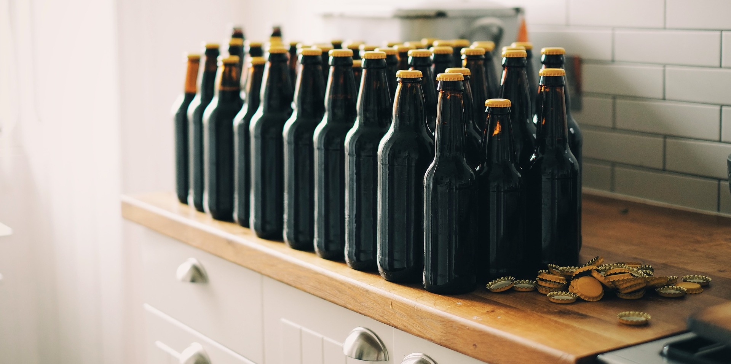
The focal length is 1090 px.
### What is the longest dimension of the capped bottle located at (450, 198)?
Estimated 0.25 metres.

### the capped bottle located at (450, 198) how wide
Somewhere near 0.06 metres.

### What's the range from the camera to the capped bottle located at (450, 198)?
The capped bottle located at (450, 198) sits about 1.22 metres away.

